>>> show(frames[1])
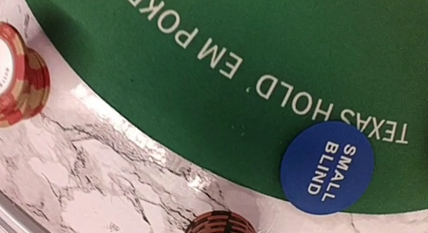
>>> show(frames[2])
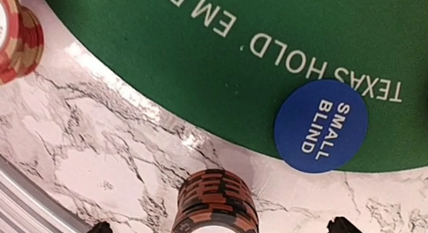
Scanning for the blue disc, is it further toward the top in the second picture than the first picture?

yes

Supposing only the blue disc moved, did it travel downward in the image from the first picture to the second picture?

no

